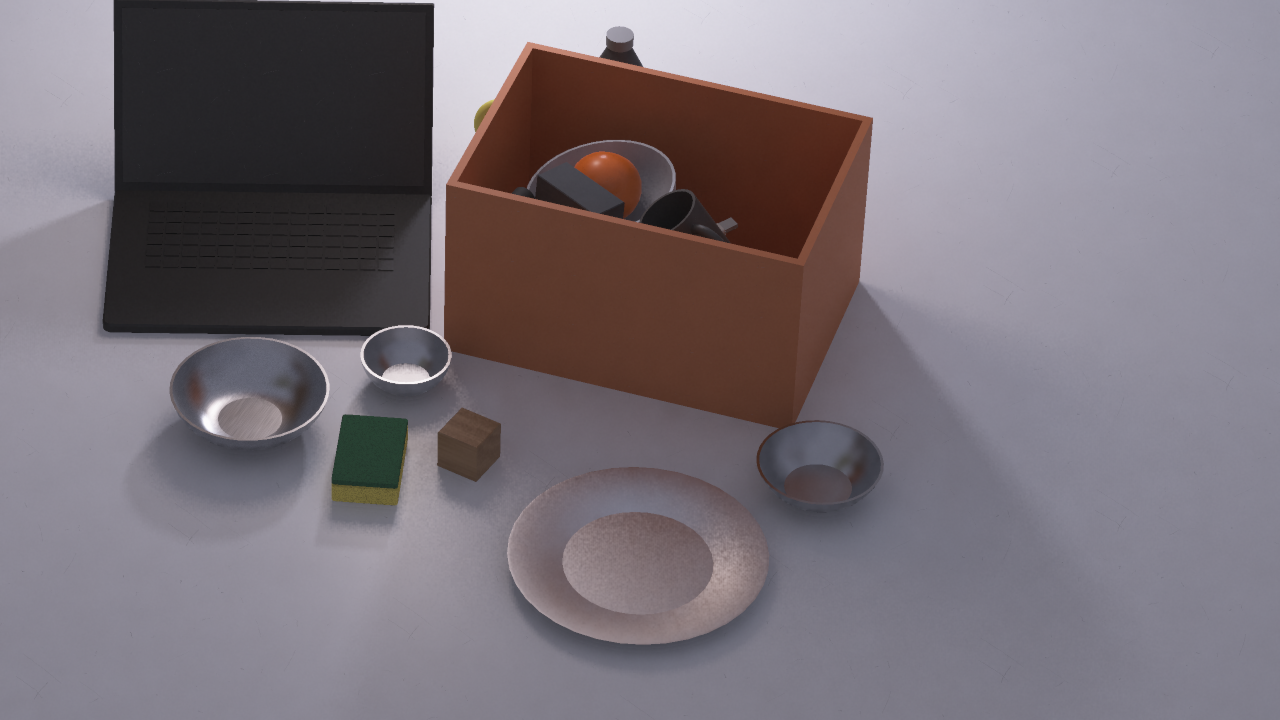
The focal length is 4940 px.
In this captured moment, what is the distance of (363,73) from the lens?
5316 mm

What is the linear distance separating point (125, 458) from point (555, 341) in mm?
462

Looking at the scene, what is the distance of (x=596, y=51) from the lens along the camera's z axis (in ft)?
18.321

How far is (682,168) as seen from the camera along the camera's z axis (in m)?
5.256

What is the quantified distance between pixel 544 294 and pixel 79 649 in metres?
0.630

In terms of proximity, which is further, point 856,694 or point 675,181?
point 675,181

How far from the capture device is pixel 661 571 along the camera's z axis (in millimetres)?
4921

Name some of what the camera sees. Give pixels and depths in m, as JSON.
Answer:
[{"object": "laptop", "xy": [271, 167], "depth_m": 5.340}]

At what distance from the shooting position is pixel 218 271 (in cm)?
524.2

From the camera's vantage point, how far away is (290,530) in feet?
16.252

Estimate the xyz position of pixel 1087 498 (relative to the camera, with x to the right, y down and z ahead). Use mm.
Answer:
(456, 141, 5034)

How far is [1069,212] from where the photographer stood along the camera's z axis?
5392 mm

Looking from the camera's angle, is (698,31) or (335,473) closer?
(335,473)

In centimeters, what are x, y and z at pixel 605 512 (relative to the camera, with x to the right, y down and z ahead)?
(-3.5, 15.4, 498.3)

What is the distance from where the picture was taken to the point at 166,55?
208.78 inches

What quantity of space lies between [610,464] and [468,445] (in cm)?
15.5

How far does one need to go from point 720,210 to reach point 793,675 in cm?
65.5

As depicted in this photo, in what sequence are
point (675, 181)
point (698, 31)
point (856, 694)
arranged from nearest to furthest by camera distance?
point (856, 694), point (675, 181), point (698, 31)
